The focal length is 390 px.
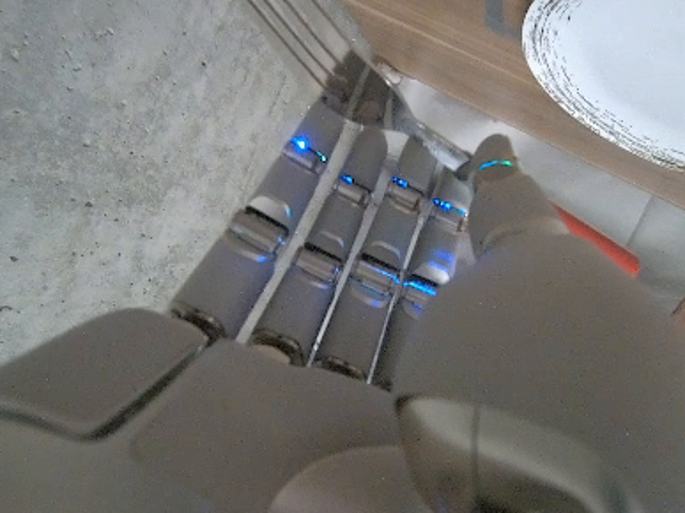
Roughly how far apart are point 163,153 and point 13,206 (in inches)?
5.36

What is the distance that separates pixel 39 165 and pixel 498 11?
403mm

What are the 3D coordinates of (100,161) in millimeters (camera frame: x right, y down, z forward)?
(-218, -79, 408)

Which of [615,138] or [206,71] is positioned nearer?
[615,138]

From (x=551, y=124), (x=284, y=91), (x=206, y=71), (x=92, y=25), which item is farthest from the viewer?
(x=284, y=91)

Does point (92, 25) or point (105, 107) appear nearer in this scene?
point (92, 25)

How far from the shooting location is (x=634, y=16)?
0.242 metres

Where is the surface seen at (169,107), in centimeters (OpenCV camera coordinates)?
(-17.0, -13.8, 43.8)

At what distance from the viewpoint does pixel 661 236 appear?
0.512m

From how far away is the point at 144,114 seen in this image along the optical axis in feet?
1.377

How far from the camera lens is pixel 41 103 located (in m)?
0.347

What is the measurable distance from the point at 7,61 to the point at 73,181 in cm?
10.0

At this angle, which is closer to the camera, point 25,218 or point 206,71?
point 25,218

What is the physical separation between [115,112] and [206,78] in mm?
99

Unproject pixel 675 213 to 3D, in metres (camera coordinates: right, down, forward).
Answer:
(0.480, -0.059, 0.505)

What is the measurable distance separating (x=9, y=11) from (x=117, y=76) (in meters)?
0.081

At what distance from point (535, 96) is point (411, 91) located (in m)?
0.263

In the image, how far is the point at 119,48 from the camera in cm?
37.3

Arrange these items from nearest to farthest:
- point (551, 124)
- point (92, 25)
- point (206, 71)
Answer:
point (92, 25) → point (206, 71) → point (551, 124)

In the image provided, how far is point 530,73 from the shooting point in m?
0.403

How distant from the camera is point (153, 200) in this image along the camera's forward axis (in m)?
0.476

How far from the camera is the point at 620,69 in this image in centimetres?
29.9

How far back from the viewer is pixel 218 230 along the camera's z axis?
0.586m
